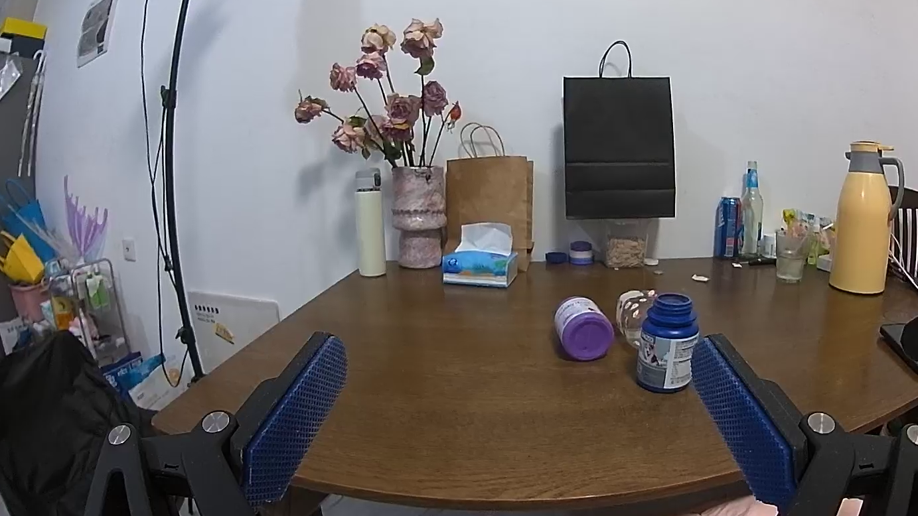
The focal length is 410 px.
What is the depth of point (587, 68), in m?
0.99
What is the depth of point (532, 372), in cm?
45.1
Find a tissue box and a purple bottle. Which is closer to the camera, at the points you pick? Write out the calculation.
Tissue box: pixel (466, 265), depth ≈ 80.1 cm
Purple bottle: pixel (585, 331), depth ≈ 46.8 cm
Compare the depths: 46.8 < 80.1
Answer: purple bottle
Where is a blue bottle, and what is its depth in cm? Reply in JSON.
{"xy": [670, 328], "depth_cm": 38.4}
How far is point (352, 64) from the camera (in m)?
0.99
